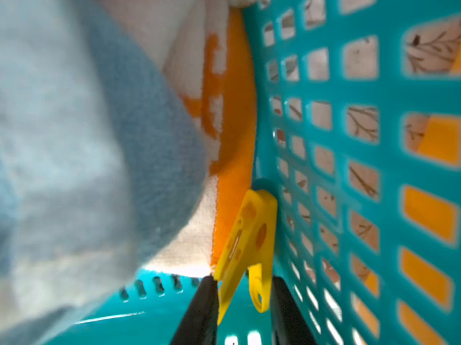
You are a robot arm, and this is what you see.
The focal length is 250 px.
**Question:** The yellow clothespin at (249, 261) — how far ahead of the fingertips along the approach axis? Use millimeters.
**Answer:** 13 millimeters

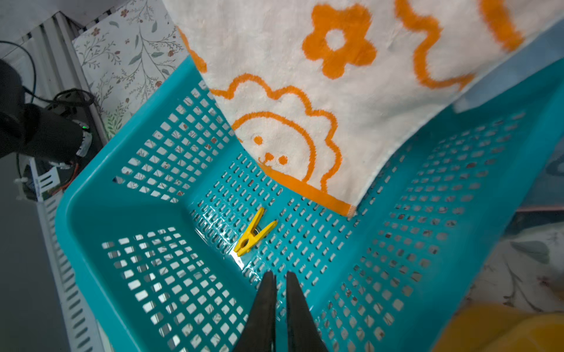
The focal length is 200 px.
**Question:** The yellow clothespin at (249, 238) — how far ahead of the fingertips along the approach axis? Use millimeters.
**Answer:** 109 millimeters

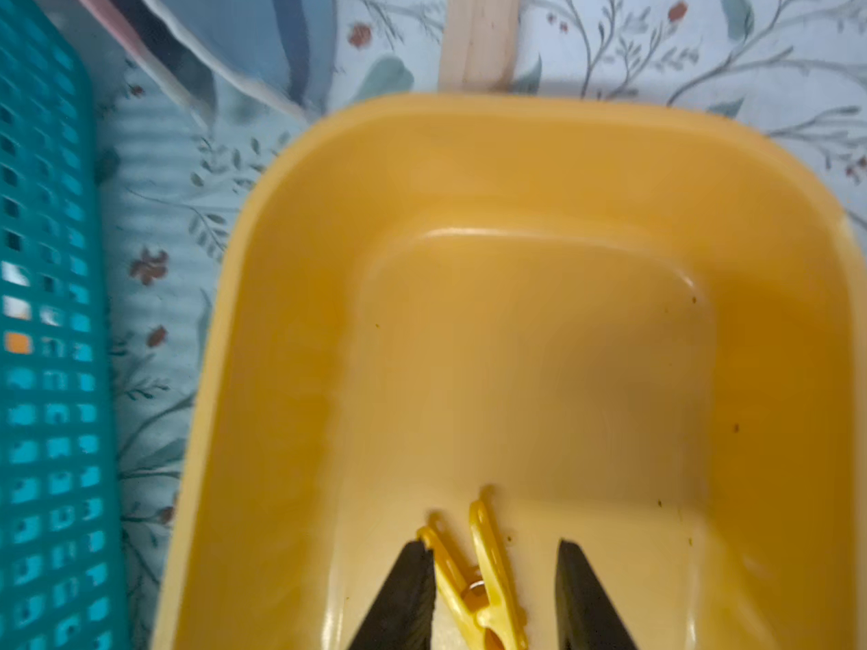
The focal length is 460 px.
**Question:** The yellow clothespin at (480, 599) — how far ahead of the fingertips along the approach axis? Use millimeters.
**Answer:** 39 millimeters

